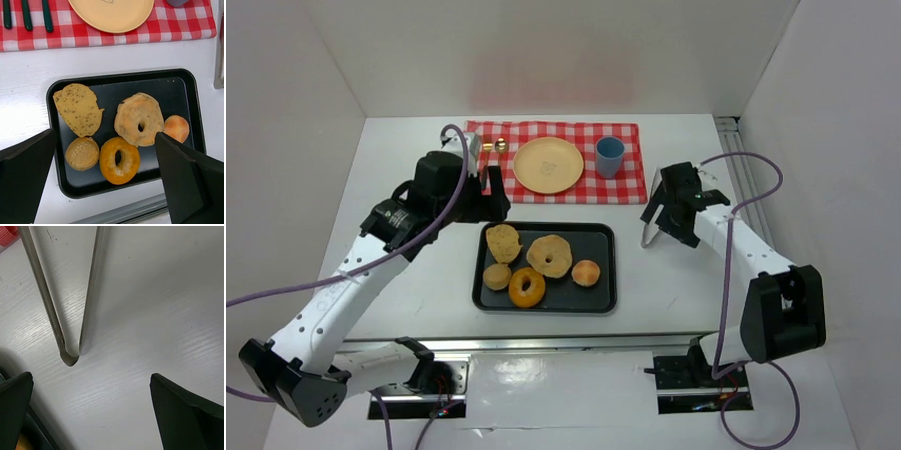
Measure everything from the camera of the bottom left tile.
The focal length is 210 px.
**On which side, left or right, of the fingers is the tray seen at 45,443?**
Looks like left.

